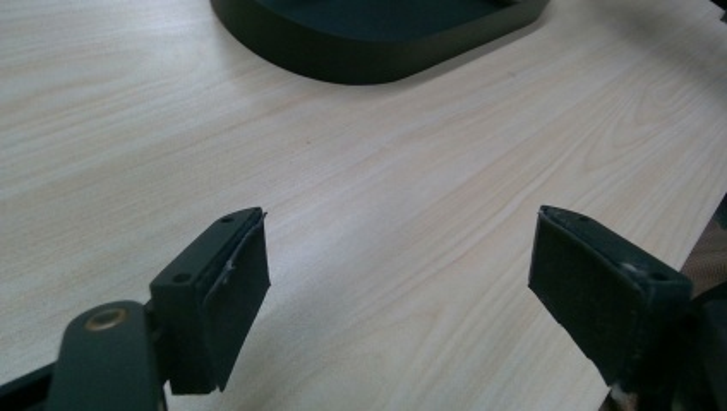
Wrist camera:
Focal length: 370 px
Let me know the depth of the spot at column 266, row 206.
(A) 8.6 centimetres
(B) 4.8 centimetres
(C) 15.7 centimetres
C
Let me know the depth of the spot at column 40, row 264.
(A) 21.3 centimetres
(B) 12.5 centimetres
B
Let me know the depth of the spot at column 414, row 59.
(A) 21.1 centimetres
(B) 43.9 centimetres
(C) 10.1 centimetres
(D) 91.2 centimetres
A
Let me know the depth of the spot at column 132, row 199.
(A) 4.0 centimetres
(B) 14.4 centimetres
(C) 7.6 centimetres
B
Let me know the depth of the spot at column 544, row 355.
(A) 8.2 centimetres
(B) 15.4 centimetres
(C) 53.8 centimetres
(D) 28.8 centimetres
B
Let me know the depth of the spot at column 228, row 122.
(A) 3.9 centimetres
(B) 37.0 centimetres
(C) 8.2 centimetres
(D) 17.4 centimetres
D
